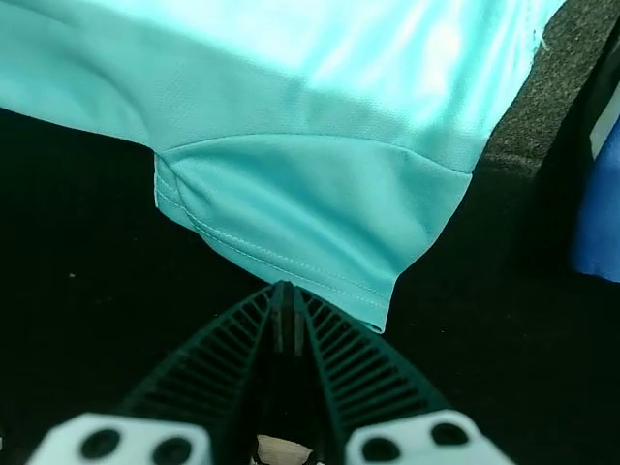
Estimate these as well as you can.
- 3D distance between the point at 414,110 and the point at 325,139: 41 mm
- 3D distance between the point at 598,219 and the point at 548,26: 85 mm
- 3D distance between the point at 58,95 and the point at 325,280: 155 mm
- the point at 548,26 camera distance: 187 mm
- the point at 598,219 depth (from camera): 166 mm
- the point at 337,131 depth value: 200 mm
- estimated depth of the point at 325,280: 229 mm
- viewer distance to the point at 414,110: 195 mm
